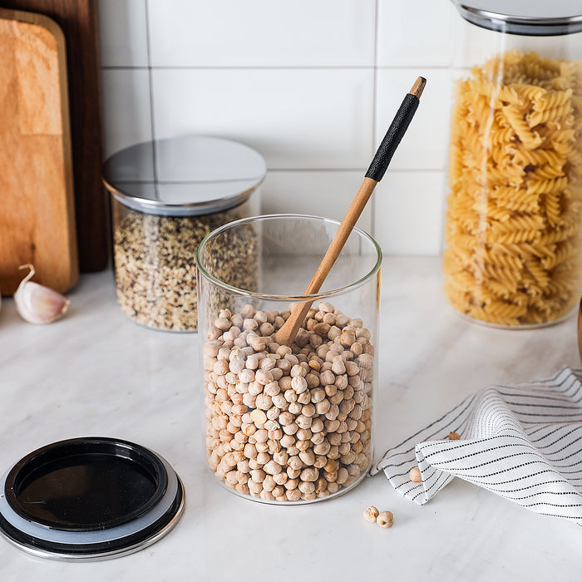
### How far off is the black wrapped handle grip from whoever took this picture in m? A rough figure will do. Reply in plain English.
0.70 meters, roughly.

### Give the depth of the clear glass canister at column 297, row 382 relative to the camera. (Unit: m) A rough figure will do. Reply in plain English.
Somewhere near 0.70 meters.

### What is the depth value of the wooden scoop in m? A rough figure will do. Reply in plain English.
Estimated at 0.71 meters.

### Camera-to-pixel column 470, row 386 range in m? A rough figure will do. Reply in plain English.
0.85 meters from the camera.

